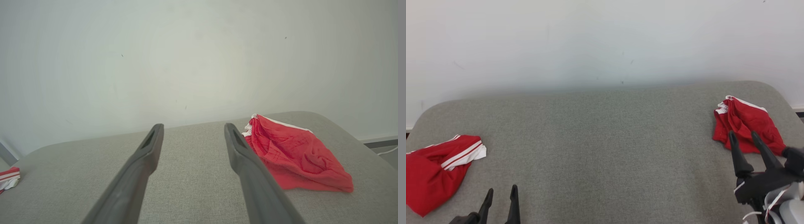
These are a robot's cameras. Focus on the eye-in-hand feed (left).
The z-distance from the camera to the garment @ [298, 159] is 0.241 meters.
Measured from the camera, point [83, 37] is 0.513 meters away.
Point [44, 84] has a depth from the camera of 0.601 meters.
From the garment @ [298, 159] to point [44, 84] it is 0.893 meters.
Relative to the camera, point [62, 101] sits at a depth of 0.632 meters.
